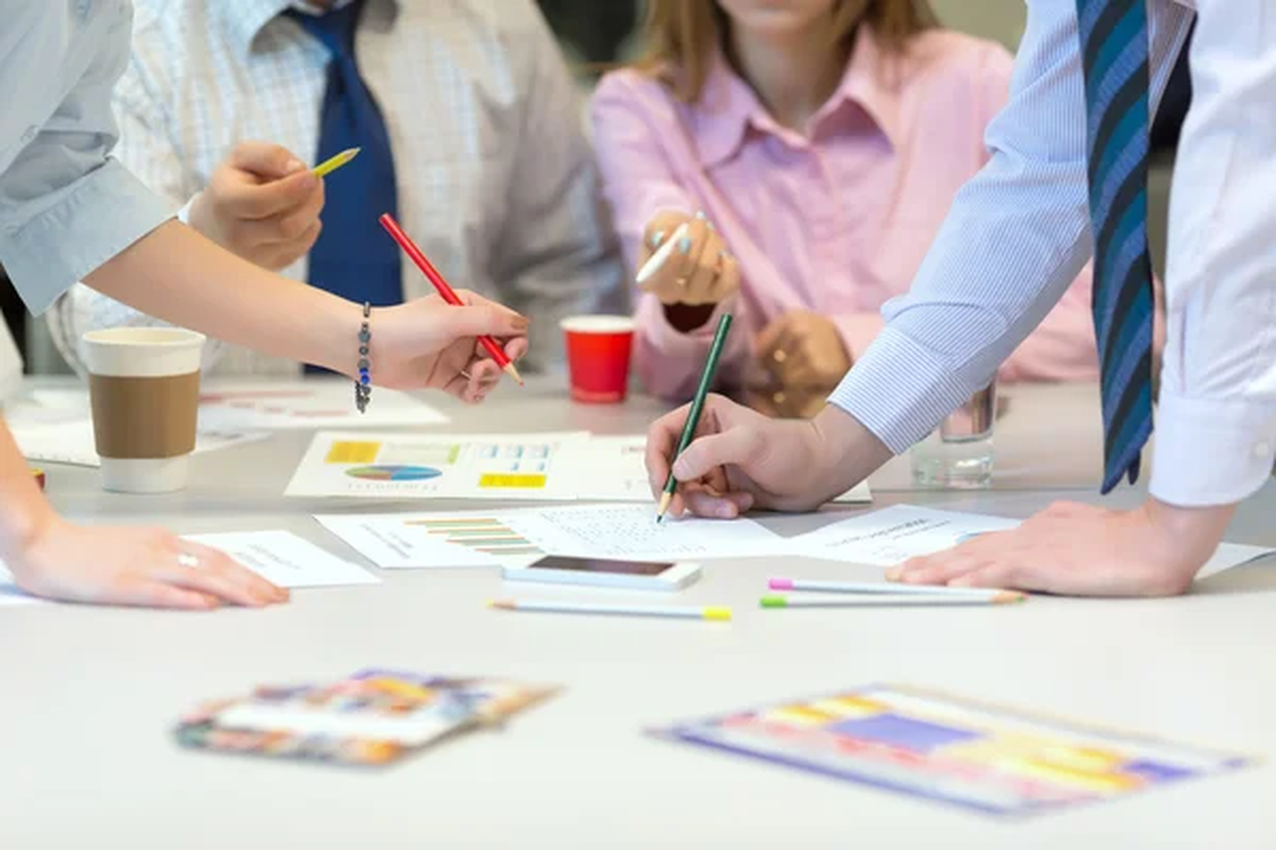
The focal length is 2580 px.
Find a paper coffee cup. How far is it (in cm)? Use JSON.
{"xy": [143, 404], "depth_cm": 184.2}
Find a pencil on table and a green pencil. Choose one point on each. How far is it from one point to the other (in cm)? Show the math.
Pencil on table: pixel (892, 602), depth ~ 154.5 cm
Green pencil: pixel (696, 409), depth ~ 179.1 cm
Difference in the image plane ~ 16.2 cm
Depth difference = 179.1 - 154.5 = 24.6 cm
Distance = sqrt(difference in the image plane**2 + depth difference**2) = sqrt(16.2**2 + 24.6**2) = 29.5 cm
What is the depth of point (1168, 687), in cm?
140.4
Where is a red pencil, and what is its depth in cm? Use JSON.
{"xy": [445, 292], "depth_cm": 185.3}
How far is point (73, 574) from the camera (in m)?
1.537
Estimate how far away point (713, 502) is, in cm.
177.6
